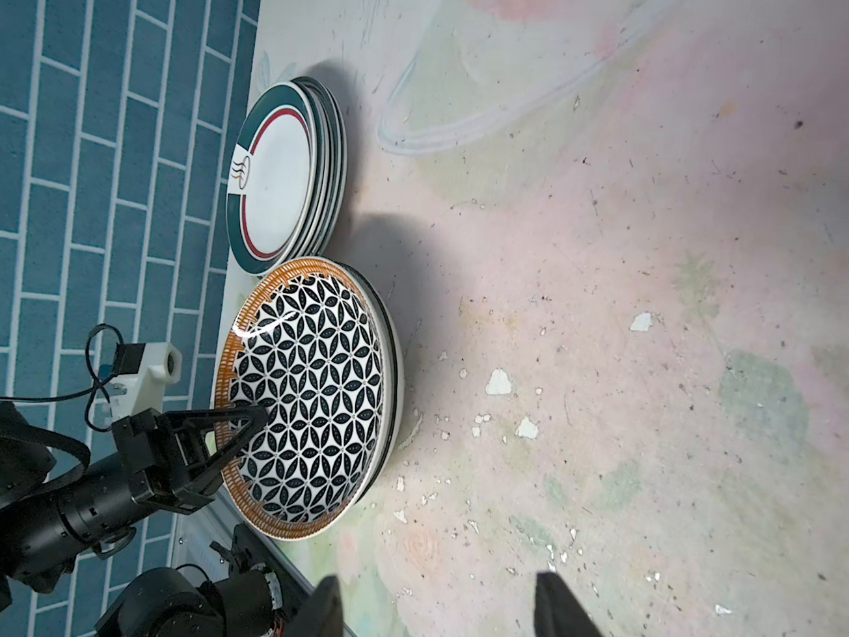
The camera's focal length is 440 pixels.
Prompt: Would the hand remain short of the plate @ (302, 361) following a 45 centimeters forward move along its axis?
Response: Nope

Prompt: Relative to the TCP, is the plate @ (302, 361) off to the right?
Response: Nope

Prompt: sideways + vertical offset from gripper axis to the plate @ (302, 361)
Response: Left by 11.6 centimeters and down by 10.6 centimeters

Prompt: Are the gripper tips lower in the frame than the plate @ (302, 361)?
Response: Yep

